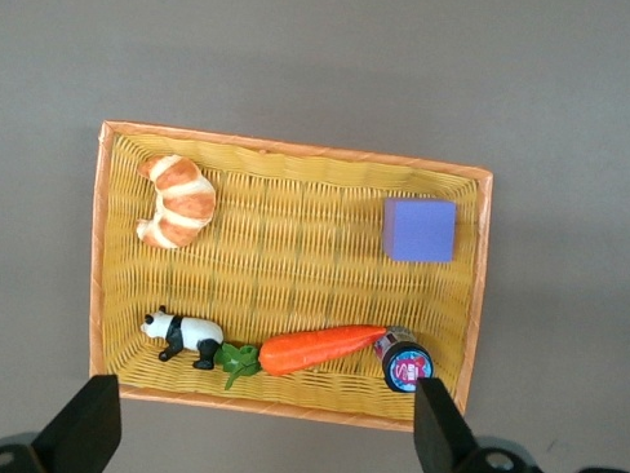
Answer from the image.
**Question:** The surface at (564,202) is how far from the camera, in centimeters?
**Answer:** About 57.3 centimeters.

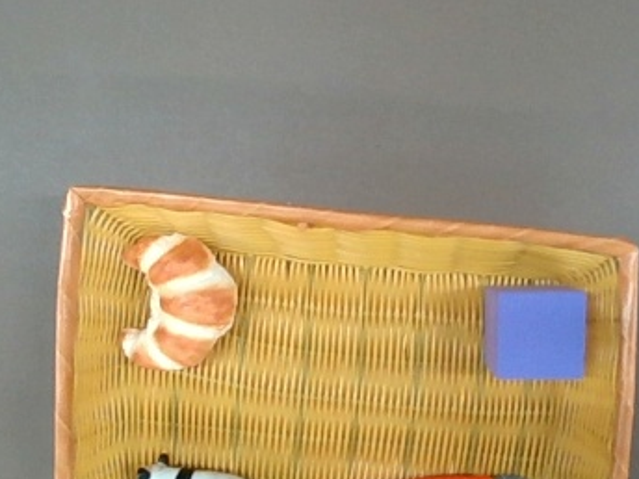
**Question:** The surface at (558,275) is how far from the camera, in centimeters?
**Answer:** About 51.9 centimeters.

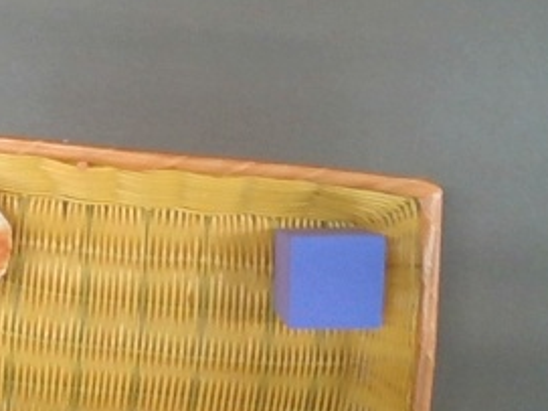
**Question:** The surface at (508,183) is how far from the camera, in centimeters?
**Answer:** About 60.2 centimeters.

